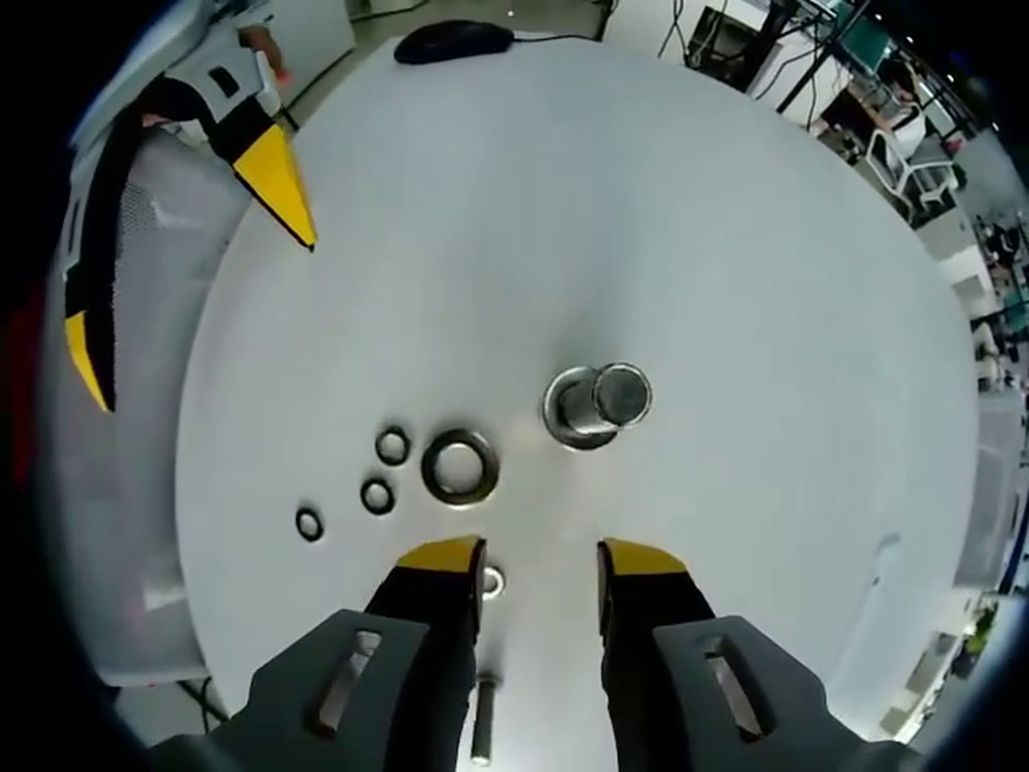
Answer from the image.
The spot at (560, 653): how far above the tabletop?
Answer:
It's 0mm up.
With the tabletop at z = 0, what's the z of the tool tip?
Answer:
The drop is 18mm.
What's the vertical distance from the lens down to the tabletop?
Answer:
The camera is at 150mm.
